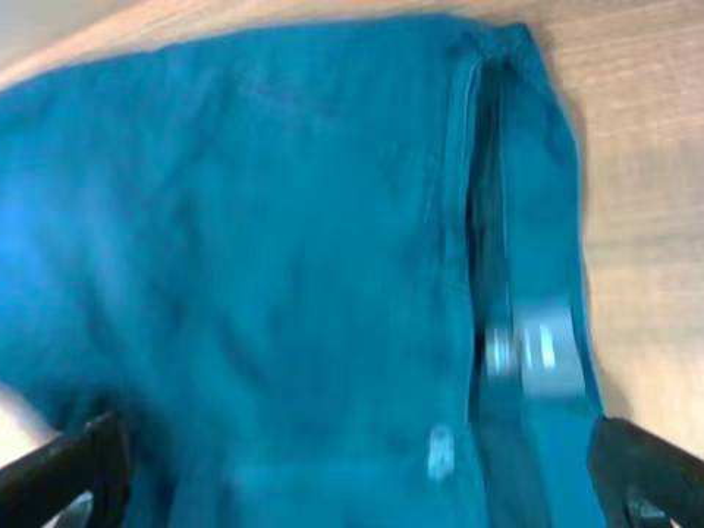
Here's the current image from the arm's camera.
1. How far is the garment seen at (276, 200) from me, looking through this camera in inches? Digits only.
12.3
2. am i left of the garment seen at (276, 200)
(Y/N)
N
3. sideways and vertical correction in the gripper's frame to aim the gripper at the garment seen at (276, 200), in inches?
left by 2.5, down by 0.8
